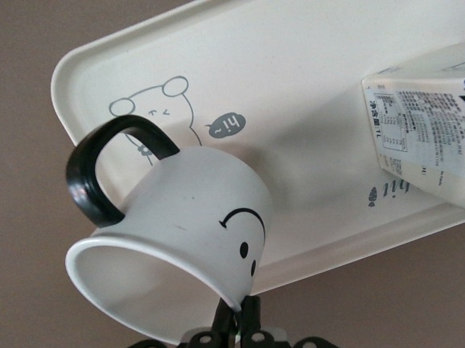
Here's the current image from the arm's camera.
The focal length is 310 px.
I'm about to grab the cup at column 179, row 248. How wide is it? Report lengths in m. About 0.089 m.
